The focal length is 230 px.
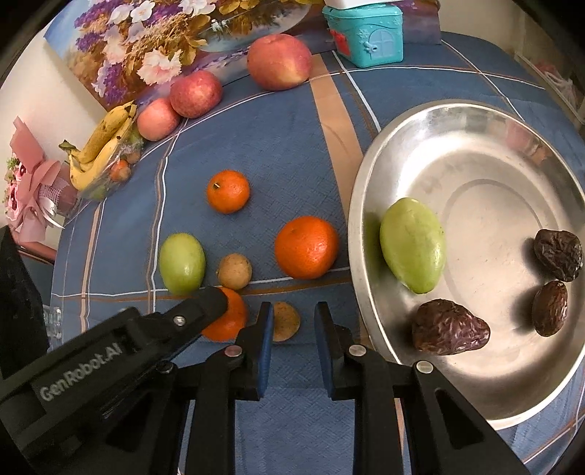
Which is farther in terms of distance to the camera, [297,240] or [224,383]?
[297,240]

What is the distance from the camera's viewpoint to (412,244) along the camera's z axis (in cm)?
10.4

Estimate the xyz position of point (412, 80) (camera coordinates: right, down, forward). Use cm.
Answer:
(13.1, -18.5, 16.4)

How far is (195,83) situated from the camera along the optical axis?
214mm

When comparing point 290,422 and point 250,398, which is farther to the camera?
point 290,422

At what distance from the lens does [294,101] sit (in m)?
0.200

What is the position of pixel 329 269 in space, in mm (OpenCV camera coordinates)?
(25, 12, 146)

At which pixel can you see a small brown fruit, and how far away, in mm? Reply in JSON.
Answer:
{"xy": [286, 320], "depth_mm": 133}

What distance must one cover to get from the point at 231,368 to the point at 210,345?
0.106 meters

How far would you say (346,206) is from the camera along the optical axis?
0.153m

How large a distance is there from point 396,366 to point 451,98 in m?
0.246

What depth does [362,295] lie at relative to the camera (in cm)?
10.6

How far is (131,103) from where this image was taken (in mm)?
236

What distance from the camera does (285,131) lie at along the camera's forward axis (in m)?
0.188

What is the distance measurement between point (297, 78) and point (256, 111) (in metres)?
0.062

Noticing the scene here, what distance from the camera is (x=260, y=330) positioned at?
0.306ft

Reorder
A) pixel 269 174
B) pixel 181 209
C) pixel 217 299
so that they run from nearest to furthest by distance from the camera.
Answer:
pixel 217 299
pixel 269 174
pixel 181 209

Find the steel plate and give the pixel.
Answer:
(475, 121)

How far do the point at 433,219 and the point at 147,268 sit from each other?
0.848 feet
